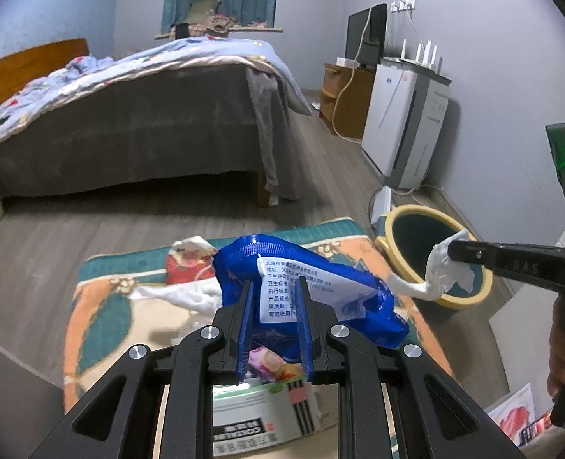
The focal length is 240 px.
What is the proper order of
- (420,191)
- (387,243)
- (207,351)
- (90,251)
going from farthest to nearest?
1. (420,191)
2. (90,251)
3. (387,243)
4. (207,351)

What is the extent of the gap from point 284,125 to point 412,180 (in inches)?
29.50

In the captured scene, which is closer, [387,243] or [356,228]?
[387,243]

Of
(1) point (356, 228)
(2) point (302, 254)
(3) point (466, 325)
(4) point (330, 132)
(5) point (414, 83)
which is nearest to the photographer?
(2) point (302, 254)

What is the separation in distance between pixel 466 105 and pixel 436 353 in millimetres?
1034

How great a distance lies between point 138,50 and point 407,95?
2147 mm

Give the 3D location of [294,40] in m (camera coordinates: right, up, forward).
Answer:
(0.165, 2.315, 2.275)

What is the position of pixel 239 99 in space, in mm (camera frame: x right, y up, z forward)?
(-121, 370, 605)

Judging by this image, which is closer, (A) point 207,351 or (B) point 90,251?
(A) point 207,351

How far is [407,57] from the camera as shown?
97.6 cm

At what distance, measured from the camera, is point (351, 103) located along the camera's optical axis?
1372 millimetres

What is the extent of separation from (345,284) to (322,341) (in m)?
0.08

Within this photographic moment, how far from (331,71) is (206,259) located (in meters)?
1.65

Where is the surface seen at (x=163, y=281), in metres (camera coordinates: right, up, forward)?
(-0.169, -0.074, 0.308)

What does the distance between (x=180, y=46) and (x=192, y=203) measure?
4.615 feet

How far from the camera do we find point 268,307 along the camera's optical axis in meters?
0.11

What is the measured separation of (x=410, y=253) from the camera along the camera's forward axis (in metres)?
0.52

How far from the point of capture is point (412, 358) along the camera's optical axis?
6.2cm

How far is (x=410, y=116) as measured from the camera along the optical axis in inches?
32.65

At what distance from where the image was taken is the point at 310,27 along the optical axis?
215.2cm

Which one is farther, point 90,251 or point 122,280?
point 90,251

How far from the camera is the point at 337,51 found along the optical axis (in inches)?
92.68

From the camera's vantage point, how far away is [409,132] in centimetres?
87.7
